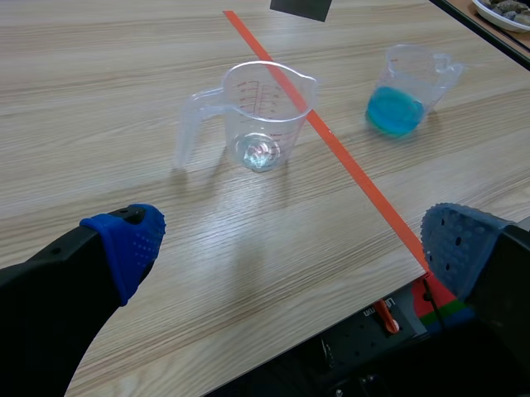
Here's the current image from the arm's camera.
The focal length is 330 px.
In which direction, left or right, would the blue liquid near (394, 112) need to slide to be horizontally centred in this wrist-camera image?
left

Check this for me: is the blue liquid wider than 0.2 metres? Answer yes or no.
no

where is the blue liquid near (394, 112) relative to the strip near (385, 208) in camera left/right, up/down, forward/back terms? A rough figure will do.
0.03 metres right, then 0.13 metres up, then 0.05 metres forward

